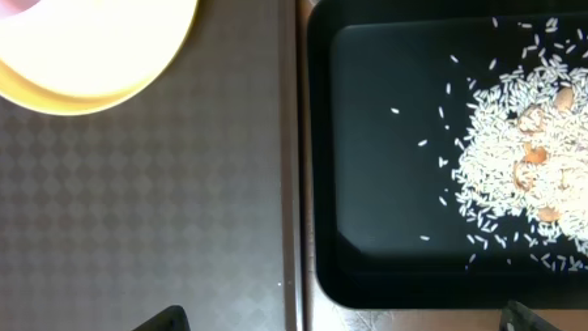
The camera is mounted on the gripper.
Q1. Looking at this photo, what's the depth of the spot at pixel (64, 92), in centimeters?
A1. Around 31.6 cm

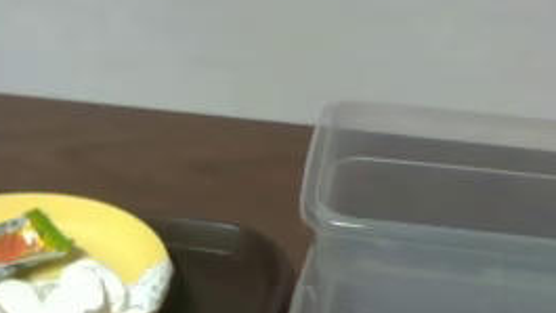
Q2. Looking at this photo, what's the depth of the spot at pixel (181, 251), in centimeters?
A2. Around 42.9 cm

